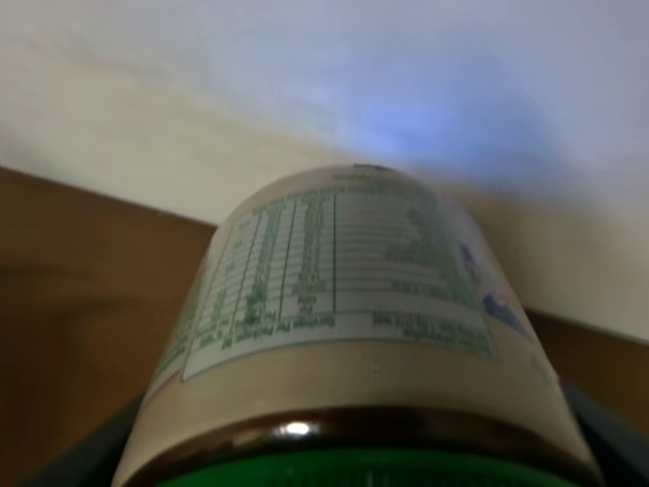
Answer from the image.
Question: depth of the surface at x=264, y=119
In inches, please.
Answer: 9.7 in

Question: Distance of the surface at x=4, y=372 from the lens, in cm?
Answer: 31.2 cm

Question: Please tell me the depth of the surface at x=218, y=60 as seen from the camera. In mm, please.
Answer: 219 mm

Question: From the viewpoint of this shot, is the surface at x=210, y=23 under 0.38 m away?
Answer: yes

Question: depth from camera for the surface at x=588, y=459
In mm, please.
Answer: 57 mm

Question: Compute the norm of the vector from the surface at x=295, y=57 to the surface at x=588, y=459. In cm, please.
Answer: 19.2 cm

